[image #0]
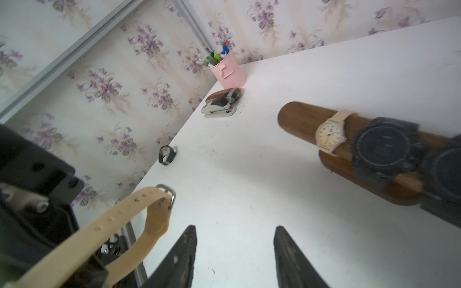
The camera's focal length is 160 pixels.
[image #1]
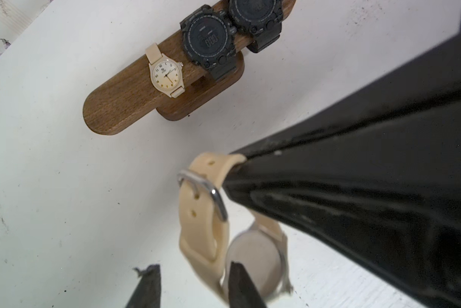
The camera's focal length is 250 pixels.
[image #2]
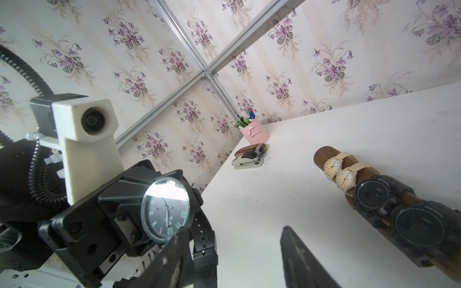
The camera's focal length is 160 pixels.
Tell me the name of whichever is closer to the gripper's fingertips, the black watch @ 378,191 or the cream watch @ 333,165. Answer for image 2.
the black watch
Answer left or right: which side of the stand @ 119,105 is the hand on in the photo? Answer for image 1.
right
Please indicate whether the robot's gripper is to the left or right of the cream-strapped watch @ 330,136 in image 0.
left
